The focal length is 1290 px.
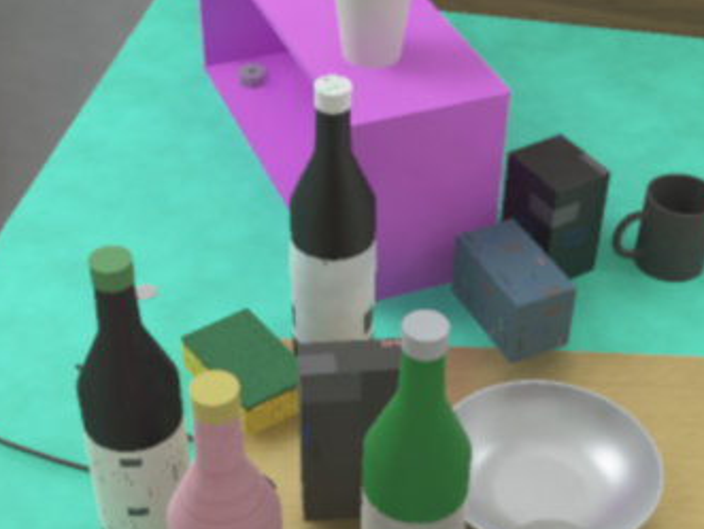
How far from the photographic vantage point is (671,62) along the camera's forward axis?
1.68 metres

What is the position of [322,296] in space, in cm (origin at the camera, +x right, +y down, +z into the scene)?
(-2.6, 2.8, 113.8)

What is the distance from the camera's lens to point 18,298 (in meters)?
1.30

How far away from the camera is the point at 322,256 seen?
1.11 meters

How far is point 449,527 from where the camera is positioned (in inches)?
35.47

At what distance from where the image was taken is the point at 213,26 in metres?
1.61

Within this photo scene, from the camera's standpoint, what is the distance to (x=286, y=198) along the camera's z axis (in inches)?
56.12

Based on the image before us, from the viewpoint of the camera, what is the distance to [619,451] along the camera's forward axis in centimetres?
111.6

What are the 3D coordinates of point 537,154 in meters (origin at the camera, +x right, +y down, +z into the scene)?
(0.184, -0.110, 1.290)

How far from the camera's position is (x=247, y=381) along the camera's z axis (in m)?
1.15

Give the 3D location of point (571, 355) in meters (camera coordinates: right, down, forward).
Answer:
(0.211, 0.088, 1.241)

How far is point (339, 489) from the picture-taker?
1.05 metres
